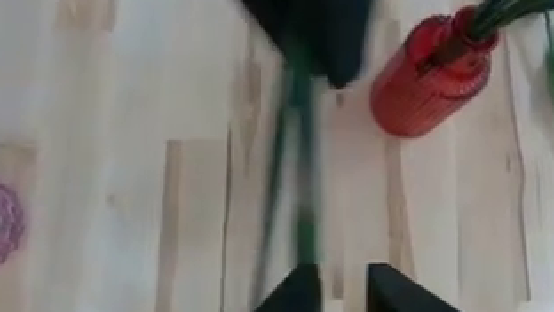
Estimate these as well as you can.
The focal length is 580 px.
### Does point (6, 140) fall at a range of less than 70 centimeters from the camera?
Yes

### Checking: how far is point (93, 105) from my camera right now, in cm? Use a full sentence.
From the lens, point (93, 105) is about 42.3 centimeters away.

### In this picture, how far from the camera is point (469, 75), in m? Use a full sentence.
In this image, the depth of point (469, 75) is roughly 0.358 meters.

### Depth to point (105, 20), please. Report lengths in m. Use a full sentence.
Relative to the camera, point (105, 20) sits at a depth of 0.440 meters.

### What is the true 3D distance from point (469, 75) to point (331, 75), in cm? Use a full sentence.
As the crow flies, point (469, 75) to point (331, 75) is 25.7 centimeters.

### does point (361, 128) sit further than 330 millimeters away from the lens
Yes

